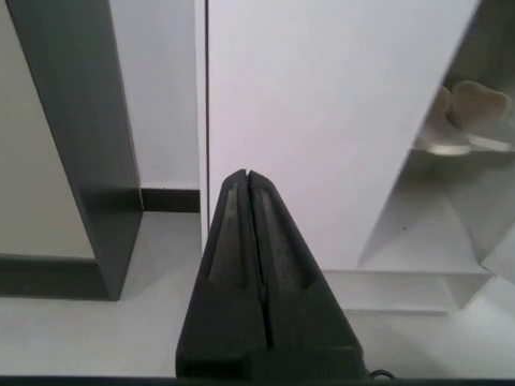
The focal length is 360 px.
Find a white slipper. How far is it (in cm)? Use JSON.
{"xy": [481, 105], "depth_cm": 55.2}
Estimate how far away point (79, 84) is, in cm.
48.6
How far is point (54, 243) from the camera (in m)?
0.583
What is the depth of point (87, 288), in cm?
69.6
